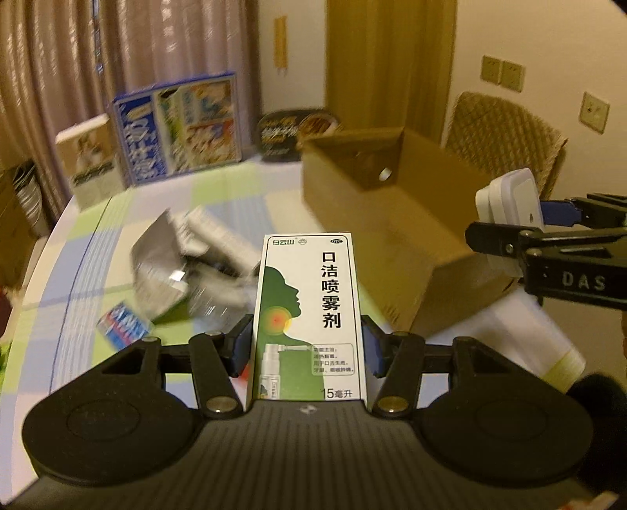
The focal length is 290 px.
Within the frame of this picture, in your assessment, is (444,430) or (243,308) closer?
(444,430)

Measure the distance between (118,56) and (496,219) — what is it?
5.352 ft

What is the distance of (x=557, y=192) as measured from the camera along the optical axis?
2.020 ft

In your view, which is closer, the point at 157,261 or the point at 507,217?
the point at 507,217

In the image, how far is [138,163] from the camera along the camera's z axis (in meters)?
0.576

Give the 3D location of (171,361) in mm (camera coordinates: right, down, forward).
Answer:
(-48, 39, 89)

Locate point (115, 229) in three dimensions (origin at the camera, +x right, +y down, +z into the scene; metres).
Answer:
(-0.379, -0.040, 0.484)

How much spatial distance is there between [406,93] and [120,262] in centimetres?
94.0

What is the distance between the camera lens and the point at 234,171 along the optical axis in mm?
651

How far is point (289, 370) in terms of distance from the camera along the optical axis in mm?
124

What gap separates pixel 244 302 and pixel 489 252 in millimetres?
265

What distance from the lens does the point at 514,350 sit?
287 mm

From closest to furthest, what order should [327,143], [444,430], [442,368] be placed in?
[444,430] < [442,368] < [327,143]

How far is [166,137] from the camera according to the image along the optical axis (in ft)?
1.878

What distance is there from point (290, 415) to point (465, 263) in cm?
23.6

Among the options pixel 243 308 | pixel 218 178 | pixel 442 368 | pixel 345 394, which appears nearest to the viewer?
pixel 442 368

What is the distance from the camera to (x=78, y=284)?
1.216 feet

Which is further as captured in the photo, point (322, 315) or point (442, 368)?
point (322, 315)

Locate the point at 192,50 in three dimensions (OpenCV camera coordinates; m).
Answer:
(-0.583, -1.001, 1.134)

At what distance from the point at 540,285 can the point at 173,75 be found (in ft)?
5.320

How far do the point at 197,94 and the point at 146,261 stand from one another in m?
0.400

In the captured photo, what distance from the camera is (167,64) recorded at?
1.139m

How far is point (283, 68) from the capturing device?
1.004m
